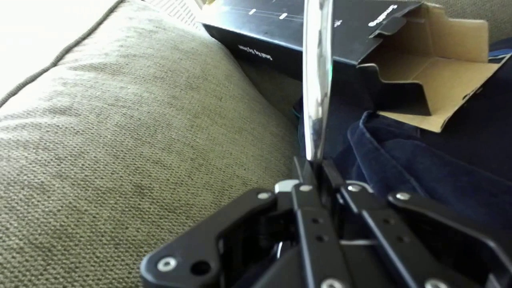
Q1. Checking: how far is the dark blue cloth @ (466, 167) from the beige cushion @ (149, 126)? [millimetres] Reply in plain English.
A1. Looks like 258 millimetres.

